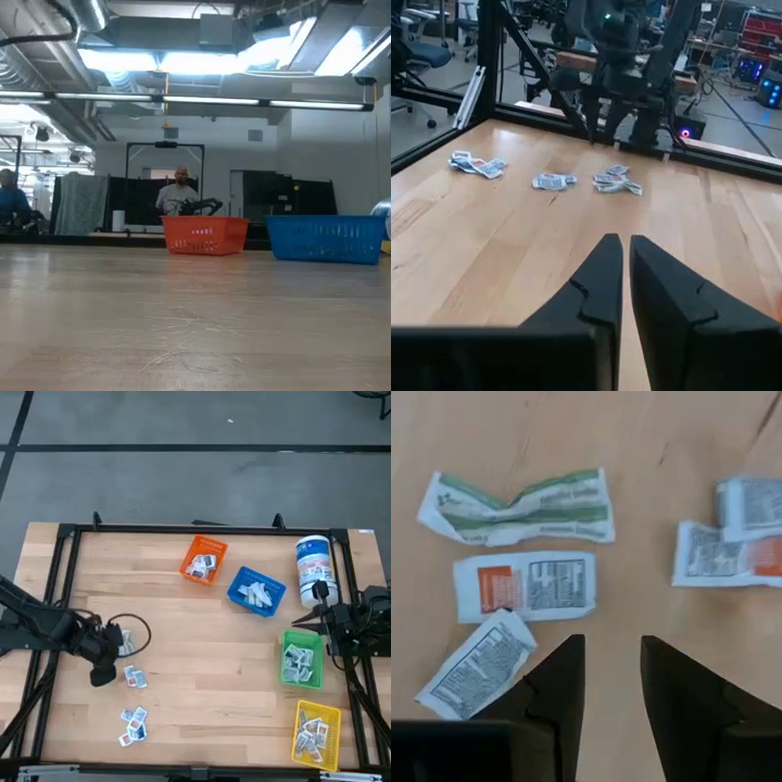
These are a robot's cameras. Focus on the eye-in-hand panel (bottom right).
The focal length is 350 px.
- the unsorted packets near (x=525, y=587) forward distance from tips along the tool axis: 4 centimetres
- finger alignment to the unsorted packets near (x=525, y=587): left: 3 centimetres, up: 1 centimetre
